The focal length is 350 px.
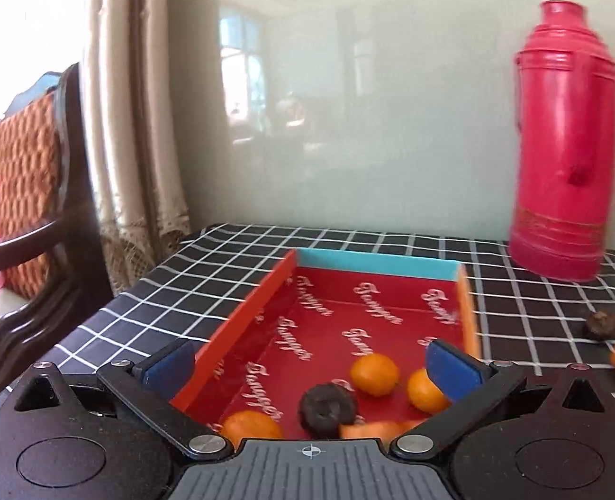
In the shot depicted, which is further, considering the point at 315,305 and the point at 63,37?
the point at 63,37

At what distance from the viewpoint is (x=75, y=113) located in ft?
1.885

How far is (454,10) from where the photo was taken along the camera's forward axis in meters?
0.413

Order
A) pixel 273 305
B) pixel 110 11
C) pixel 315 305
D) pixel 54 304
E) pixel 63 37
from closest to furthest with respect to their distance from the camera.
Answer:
pixel 273 305 → pixel 315 305 → pixel 110 11 → pixel 54 304 → pixel 63 37

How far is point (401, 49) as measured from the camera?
1.530 ft

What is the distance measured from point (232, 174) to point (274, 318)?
395 millimetres

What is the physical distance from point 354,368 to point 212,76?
1.869 feet

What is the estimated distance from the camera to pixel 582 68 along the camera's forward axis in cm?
24.5

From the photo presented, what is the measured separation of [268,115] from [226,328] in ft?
1.455

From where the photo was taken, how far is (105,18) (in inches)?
16.98

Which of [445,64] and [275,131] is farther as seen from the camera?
[275,131]

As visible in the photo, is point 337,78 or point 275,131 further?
point 275,131

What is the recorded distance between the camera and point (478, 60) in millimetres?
431

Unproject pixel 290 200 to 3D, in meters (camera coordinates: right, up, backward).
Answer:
(-0.029, 0.087, -0.615)

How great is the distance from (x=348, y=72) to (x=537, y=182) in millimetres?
327

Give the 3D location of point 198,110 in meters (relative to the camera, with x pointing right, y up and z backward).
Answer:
(-0.207, 0.265, -0.613)

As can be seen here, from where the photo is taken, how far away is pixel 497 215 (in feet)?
1.645

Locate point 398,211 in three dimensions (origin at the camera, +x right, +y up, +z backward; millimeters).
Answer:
(146, 63, -557)

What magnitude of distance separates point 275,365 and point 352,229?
358mm

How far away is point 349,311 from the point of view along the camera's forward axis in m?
0.344

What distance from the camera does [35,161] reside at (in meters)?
0.604

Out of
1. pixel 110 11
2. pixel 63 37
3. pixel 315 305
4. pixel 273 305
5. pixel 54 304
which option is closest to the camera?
pixel 273 305

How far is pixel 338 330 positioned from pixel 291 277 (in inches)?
2.80
